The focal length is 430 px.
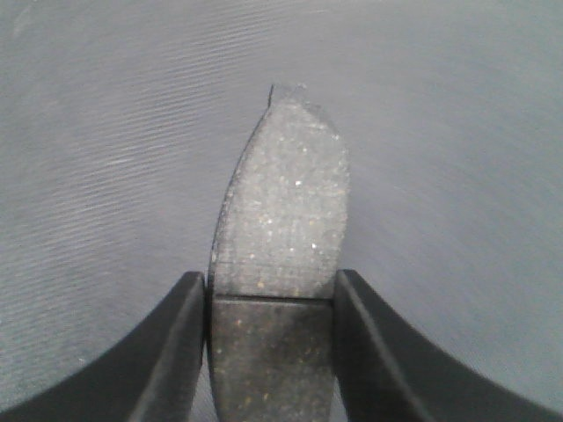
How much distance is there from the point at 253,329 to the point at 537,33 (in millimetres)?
240

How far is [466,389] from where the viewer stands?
70mm

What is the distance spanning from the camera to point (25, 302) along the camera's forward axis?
18.8cm

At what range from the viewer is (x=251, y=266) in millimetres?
110

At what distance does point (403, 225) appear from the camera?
0.22 meters

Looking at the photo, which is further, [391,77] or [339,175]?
[391,77]

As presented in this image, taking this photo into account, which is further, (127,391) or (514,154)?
(514,154)

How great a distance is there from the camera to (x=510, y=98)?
9.40 inches

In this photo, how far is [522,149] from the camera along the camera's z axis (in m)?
0.24

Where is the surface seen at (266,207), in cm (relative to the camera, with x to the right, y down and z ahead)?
(-0.1, 0.4, 11.1)

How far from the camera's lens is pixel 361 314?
0.09 meters

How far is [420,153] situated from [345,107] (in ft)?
0.15

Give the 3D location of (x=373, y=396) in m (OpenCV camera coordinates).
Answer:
(0.019, 0.038, 0.082)

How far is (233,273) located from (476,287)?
16.7cm

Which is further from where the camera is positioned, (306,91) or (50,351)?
(306,91)

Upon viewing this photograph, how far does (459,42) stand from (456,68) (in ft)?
0.05

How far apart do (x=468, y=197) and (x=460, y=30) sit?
0.09 meters

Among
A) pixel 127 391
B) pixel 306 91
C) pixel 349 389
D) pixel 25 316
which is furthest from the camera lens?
pixel 306 91

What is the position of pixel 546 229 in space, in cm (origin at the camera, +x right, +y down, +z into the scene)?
(14.9, 2.0, 23.7)

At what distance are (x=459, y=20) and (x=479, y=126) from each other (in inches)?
2.31

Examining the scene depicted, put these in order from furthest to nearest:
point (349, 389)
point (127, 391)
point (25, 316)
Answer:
point (25, 316), point (349, 389), point (127, 391)

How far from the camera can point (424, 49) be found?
232mm

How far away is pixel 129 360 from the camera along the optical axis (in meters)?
0.08
